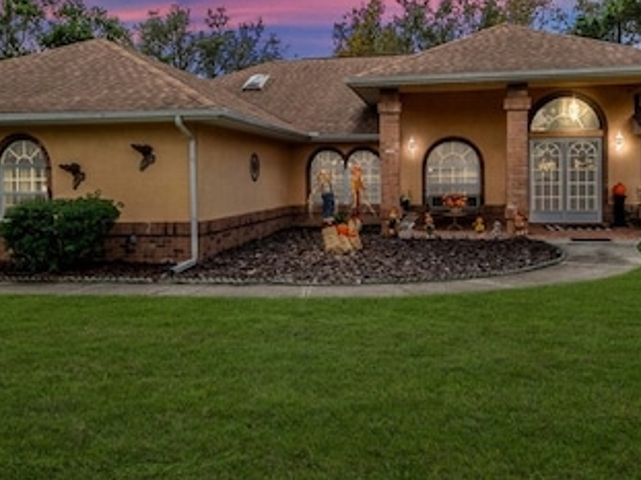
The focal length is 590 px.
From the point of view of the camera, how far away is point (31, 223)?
10326 millimetres

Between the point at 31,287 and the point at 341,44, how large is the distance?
33631 mm

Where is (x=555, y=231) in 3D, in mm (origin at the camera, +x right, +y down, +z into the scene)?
(6125, -269, 15275)

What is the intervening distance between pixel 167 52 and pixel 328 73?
79.4 ft

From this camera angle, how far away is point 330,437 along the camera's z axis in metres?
3.90

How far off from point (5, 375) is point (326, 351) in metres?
2.80

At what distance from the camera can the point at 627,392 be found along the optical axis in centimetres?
459

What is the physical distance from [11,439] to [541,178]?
15.5m

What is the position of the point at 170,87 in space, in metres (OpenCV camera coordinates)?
(-3.02, -3.10, 11.63)

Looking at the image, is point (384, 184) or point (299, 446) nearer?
point (299, 446)

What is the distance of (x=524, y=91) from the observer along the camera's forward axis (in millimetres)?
14060

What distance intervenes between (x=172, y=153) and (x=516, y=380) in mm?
8309

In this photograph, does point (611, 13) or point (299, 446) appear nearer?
point (299, 446)

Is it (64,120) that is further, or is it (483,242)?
(483,242)

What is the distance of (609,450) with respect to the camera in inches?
145

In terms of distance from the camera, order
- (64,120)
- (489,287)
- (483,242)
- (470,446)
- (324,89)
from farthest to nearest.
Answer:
(324,89)
(483,242)
(64,120)
(489,287)
(470,446)

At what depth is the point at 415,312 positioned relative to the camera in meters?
7.25

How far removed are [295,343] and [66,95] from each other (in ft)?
27.7

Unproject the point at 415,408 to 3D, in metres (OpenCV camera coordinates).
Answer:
(0.69, 1.19, 4.36)

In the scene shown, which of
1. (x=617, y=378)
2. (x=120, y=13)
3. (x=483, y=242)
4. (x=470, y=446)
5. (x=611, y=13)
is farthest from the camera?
(x=120, y=13)

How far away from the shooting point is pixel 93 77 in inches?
498

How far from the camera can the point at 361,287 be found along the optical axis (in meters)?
8.88

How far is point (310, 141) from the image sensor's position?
56.7ft
